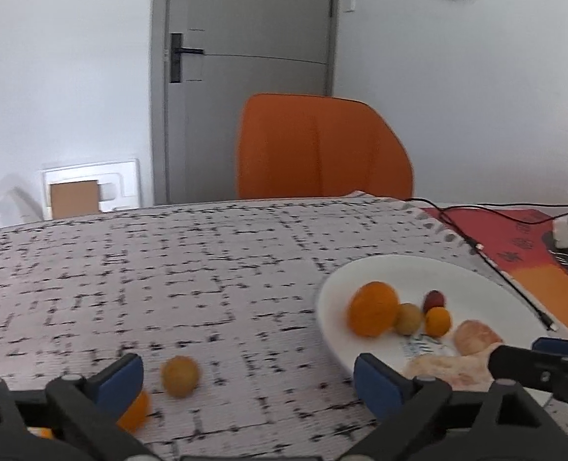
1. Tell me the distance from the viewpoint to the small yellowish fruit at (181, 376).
0.208 meters
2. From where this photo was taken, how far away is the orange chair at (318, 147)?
0.867 meters
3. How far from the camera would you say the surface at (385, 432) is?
0.067 meters
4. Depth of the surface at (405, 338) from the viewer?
0.280 meters
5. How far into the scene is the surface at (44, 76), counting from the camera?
1.267 meters
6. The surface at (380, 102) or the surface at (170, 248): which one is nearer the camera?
the surface at (170, 248)
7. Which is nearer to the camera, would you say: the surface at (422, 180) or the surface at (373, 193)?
the surface at (373, 193)
